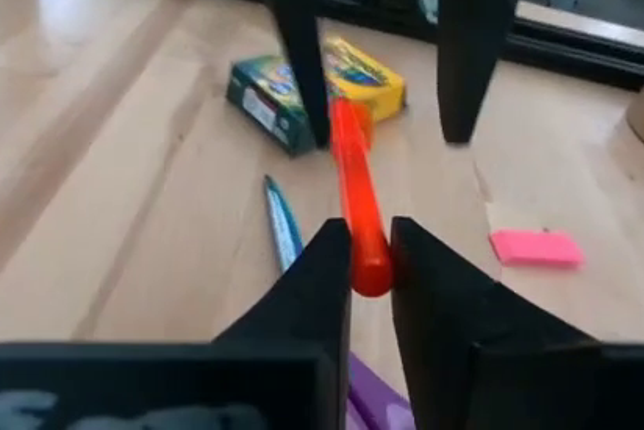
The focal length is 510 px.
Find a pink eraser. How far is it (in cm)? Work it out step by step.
Pixel: (524, 247)
Opposite edges: (492, 247), (580, 250)
Size in pixels = sqrt((580 - 492)^2 + (250 - 247)^2) = 88 px
Actual size: about 5.2 cm
Distance = focal length * actual size / size in pixels = 510 * 5.2 / 88 = 30.1 cm
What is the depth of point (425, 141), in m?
0.35
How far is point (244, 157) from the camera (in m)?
0.30
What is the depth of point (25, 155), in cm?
26.6
